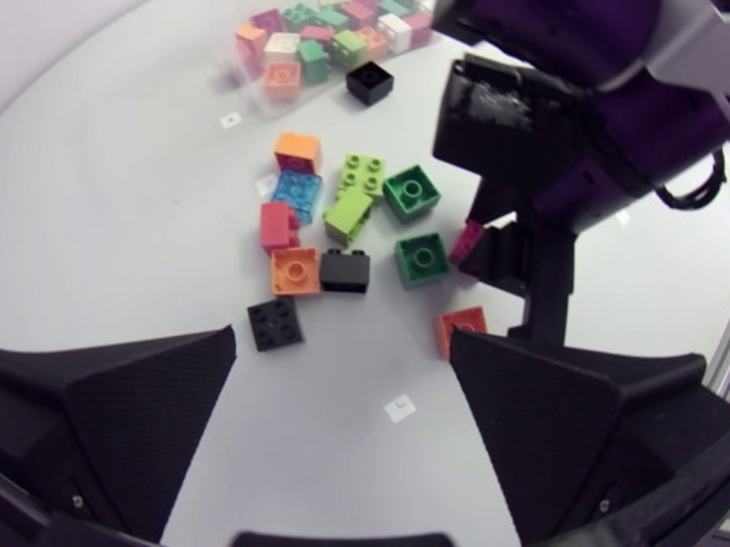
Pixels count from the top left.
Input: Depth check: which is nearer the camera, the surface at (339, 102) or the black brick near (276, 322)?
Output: black brick near (276, 322)
